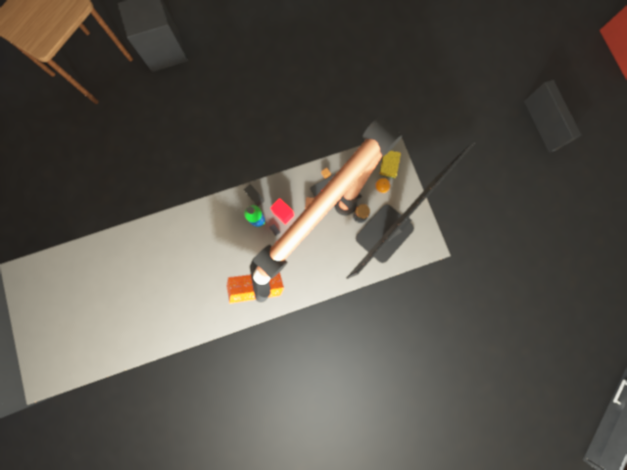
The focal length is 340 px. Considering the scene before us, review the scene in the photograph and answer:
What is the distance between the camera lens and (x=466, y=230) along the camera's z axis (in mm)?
2171

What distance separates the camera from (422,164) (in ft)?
7.366

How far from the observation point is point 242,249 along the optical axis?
4.825 feet

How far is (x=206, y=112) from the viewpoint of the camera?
2311mm

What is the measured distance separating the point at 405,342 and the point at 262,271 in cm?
131.4

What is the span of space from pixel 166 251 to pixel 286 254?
696 mm

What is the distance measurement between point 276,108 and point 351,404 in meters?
1.926

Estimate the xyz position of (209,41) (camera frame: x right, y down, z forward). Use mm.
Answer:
(-727, -1349, 2399)

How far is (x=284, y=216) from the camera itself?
1406 millimetres

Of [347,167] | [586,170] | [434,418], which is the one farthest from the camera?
[586,170]

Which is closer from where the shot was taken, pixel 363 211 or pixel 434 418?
pixel 363 211

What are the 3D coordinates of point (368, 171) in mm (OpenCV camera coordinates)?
(178, -203, 1108)

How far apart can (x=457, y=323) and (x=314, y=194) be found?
1.257m

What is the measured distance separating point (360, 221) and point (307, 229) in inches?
19.08

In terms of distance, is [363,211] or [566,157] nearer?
[363,211]

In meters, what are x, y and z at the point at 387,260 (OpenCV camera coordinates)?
(0.312, 0.110, 1.452)

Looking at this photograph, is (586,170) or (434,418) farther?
(586,170)

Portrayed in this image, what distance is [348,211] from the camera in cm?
146.0

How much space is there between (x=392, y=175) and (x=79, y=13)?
6.422 feet

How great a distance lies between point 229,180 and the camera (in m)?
2.231

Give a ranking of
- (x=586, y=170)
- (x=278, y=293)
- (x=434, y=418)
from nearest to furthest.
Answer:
(x=278, y=293) → (x=434, y=418) → (x=586, y=170)

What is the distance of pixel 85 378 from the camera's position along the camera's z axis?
1.386 metres

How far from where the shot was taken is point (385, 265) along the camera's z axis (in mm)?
1457
